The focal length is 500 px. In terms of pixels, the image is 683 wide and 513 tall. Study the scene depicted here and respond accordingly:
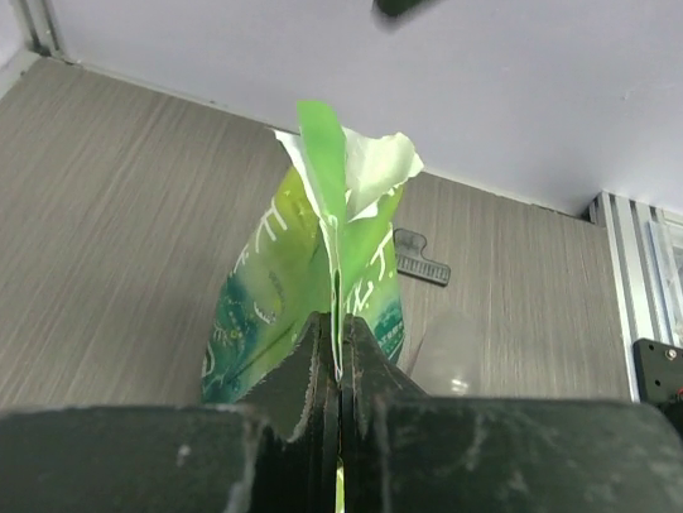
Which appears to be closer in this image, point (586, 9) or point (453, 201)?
point (586, 9)

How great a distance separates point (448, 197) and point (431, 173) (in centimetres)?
3.9

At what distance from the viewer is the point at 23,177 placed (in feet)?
1.562

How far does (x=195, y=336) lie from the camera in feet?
1.408

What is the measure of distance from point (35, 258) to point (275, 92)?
0.316 m

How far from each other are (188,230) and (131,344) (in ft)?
0.406

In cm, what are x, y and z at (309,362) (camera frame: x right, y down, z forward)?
(-0.6, 2.1, 10.1)

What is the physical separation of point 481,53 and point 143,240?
0.393 m

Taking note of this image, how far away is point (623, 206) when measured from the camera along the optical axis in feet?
2.119

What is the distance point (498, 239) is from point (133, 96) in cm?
44.5

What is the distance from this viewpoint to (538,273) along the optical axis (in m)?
0.553

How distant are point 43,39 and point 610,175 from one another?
0.709 m

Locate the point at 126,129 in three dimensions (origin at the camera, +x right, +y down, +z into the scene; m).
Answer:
(-0.230, -0.136, 0.535)

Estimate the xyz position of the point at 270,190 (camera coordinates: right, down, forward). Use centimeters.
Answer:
(-7.5, -7.1, 53.3)

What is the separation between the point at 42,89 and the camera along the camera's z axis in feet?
1.767

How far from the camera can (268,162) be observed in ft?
1.816

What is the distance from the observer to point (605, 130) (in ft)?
1.885

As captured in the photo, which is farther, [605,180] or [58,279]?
[605,180]

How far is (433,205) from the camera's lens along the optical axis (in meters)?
0.574

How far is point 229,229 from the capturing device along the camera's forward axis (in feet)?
1.624

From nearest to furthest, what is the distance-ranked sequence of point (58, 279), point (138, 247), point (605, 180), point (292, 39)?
point (58, 279), point (138, 247), point (292, 39), point (605, 180)

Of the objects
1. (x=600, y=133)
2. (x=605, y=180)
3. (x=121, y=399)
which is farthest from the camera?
(x=605, y=180)
